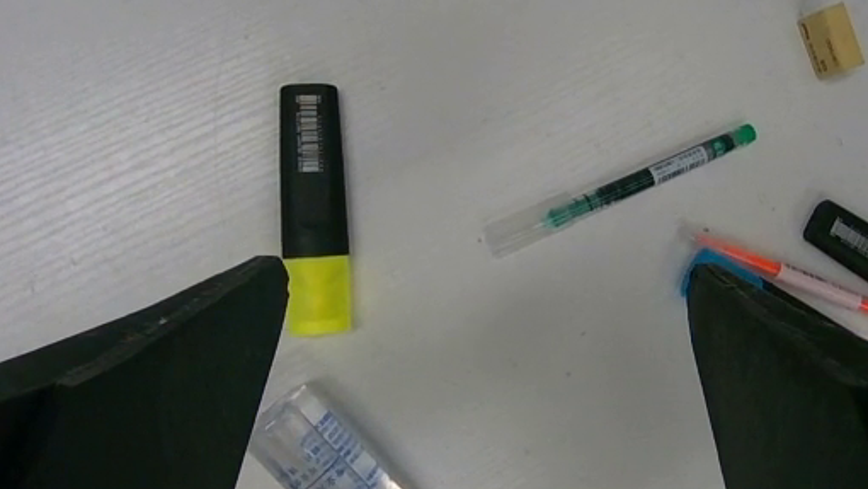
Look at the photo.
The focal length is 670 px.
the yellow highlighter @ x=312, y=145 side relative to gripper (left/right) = left
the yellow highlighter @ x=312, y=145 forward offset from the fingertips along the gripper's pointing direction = 11 centimeters
